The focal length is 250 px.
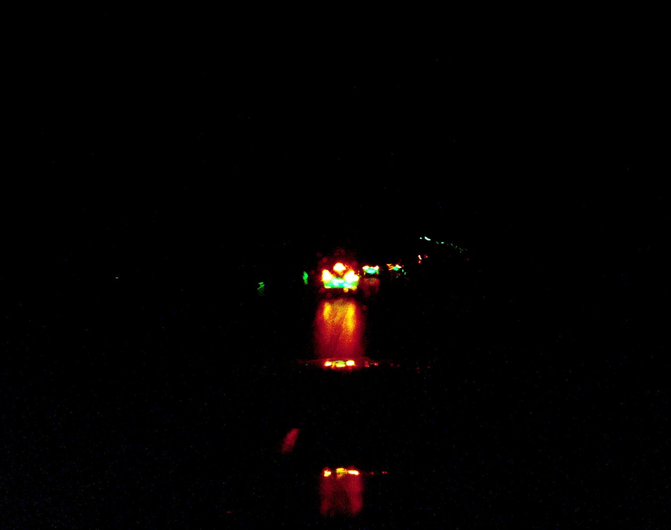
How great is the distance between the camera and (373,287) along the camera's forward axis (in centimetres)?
1578

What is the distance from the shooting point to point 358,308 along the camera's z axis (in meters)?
8.52

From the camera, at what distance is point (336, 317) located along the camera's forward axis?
7.21 m

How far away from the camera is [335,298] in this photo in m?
11.4

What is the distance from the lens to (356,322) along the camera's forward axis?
22.0 feet

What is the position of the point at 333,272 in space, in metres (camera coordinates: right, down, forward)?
(-0.30, 0.42, 11.97)

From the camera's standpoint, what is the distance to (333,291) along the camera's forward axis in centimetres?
1190

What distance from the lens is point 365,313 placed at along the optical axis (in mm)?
7740

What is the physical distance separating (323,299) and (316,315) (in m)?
4.12

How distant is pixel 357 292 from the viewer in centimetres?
1256

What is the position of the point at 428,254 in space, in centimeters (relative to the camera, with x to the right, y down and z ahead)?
(685, -73, 1938)

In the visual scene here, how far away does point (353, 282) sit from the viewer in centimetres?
1210

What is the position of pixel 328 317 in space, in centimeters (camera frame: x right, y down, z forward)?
(-33, 152, 713)

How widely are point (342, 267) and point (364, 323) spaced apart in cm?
612
